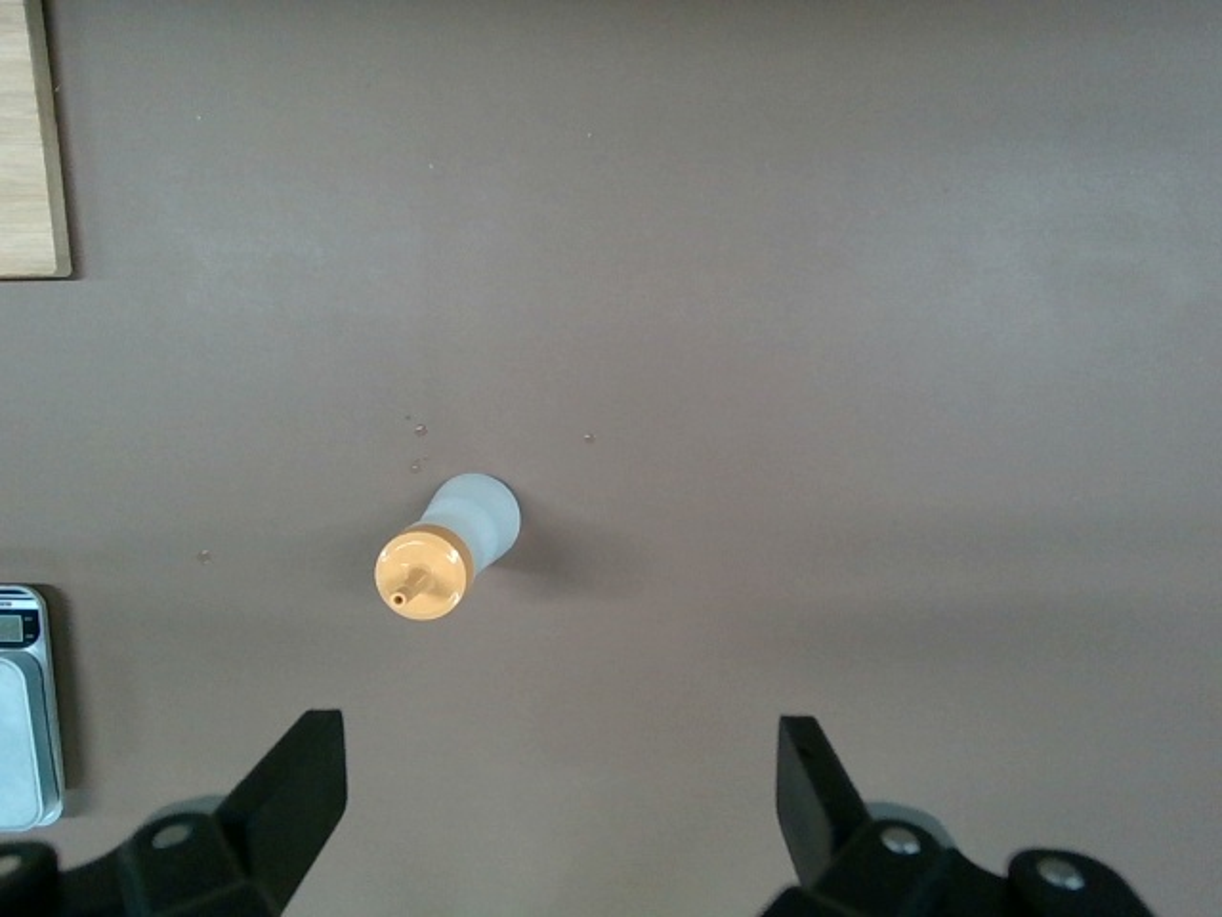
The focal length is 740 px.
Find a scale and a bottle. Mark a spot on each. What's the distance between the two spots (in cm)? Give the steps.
Scale: pixel (31, 755), depth ≈ 58.2 cm
Bottle: pixel (426, 568), depth ≈ 41.6 cm
Offset in the image plane ≈ 39.8 cm
Depth offset = 58.2 - 41.6 = 16.6 cm
Straight-line distance = √(offset in the image plane² + depth offset²) = √(39.8² + 16.6²) = 43.1 cm
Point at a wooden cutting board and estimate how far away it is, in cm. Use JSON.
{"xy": [31, 182], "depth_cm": 54.1}
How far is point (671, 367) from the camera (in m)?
0.561
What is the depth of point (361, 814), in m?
0.621
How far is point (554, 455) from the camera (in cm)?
57.3
